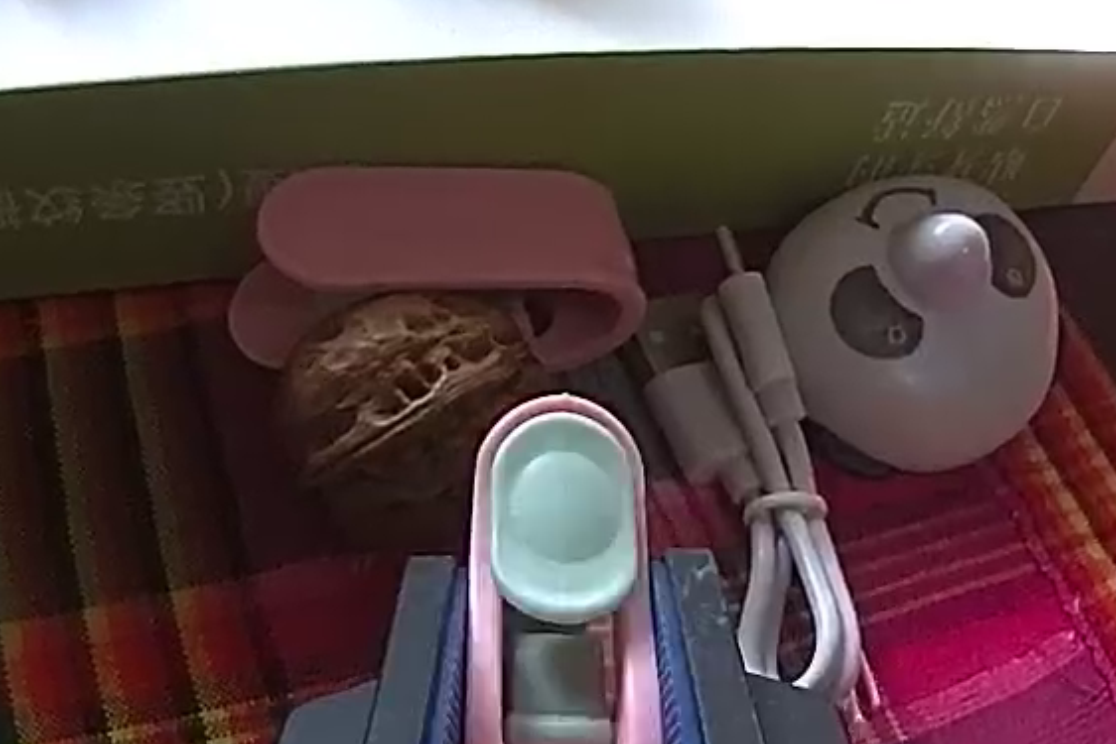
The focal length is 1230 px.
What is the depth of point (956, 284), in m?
0.152
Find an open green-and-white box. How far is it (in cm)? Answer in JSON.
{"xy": [354, 135], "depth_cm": 14.2}
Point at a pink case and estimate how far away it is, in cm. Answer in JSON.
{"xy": [445, 237], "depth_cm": 14.1}
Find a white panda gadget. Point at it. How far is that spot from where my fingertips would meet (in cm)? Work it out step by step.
Where the fingertips would meet: pixel (549, 597), depth ≈ 13.1 cm
White panda gadget: pixel (924, 318), depth ≈ 15.3 cm
Forward = object depth − fingertip depth = 15.3 − 13.1 = 2.2 cm
Right of the fingertips ≈ 4.8 cm
Down from the fingertips ≈ -3.0 cm
Straight-line distance = √(forward² + right² + down²) = √(2.2² + 4.8² + (-3.0)²) = 6.1 cm
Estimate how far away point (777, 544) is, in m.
0.141
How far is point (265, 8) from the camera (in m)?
0.195
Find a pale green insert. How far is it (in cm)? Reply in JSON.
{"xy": [568, 520], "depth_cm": 11.6}
